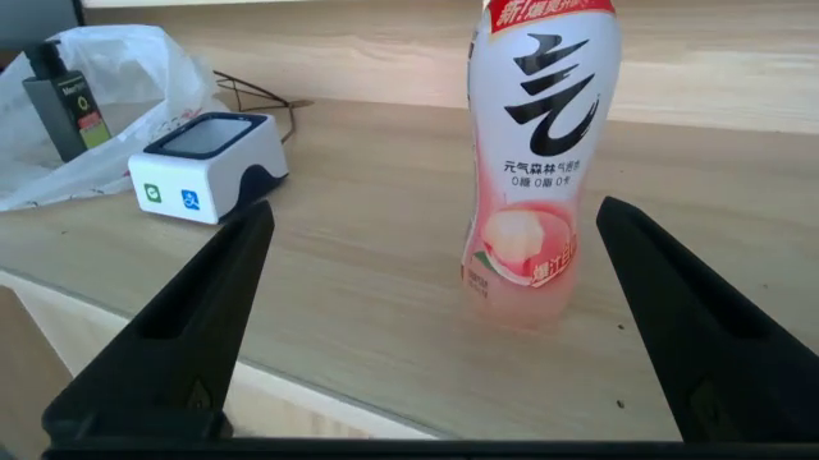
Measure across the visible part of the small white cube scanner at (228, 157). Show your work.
Physical size ≈ 14.2 cm
Edges: (143, 209), (275, 129)
Apparent size = √((275 - 143)² + (209 - 129)²) = 154 px
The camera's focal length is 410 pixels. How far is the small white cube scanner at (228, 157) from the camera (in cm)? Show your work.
Depth = focal length · physical size / apparent size = 410 · 14.2 / 154 = 37.8 cm
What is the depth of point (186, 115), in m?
0.486
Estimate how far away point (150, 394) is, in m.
0.062
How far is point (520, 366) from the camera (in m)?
0.220
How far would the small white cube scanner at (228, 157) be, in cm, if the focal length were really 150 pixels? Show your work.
Depth = focal length · physical size / apparent size = 150 · 14.2 / 154 = 13.8 cm
